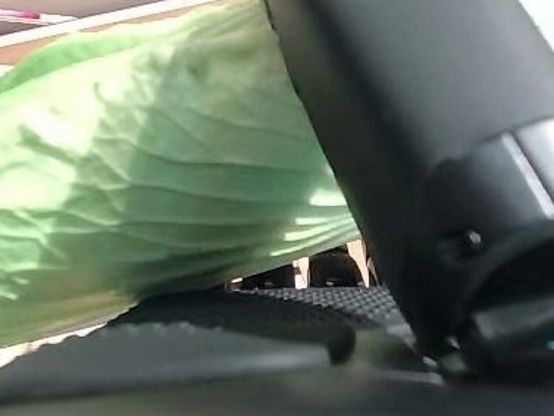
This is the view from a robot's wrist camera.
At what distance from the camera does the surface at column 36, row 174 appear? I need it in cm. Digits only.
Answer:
10.1
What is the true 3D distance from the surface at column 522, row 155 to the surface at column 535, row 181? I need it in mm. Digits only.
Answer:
3
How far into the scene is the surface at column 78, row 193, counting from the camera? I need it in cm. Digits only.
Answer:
10.1
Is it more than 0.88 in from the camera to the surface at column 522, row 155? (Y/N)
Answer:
Y
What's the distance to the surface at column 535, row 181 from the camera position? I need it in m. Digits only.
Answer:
0.049
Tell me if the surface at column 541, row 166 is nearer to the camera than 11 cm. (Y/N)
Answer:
Y
